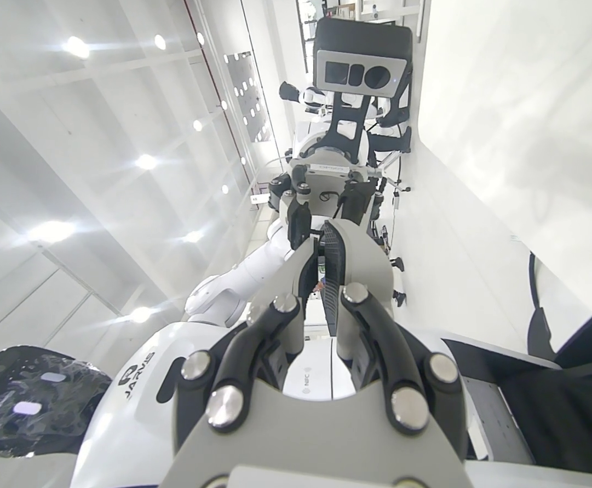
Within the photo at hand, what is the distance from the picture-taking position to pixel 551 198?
224 mm

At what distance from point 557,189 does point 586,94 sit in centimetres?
8.4

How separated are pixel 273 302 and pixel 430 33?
2.165ft

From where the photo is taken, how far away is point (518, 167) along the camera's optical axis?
10.32 inches

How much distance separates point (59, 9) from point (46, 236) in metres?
3.20

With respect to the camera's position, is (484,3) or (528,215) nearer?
(528,215)

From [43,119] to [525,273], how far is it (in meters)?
5.41

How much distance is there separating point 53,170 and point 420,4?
4740 mm

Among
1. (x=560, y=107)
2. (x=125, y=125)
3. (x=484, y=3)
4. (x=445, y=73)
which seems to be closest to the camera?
(x=560, y=107)

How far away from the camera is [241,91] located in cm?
645.2

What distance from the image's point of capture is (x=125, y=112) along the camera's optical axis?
4.42 meters

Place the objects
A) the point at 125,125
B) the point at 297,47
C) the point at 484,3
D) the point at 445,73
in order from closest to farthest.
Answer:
the point at 484,3 < the point at 445,73 < the point at 125,125 < the point at 297,47

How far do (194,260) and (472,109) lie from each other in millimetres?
5817

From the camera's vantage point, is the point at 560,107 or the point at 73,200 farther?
the point at 73,200

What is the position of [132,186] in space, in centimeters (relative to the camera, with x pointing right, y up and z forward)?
(-278.3, 100.5, 451.6)

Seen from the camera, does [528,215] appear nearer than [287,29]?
Yes

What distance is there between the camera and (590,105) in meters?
0.18

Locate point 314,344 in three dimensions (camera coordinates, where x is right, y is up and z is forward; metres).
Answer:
(0.037, -0.187, 0.459)

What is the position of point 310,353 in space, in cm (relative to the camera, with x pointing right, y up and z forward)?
(2.9, -19.5, 44.2)

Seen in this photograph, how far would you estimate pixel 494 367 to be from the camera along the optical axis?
1.646 feet

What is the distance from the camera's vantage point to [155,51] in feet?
15.95

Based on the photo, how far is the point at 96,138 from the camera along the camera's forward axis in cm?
407.4

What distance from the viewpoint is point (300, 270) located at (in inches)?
4.06
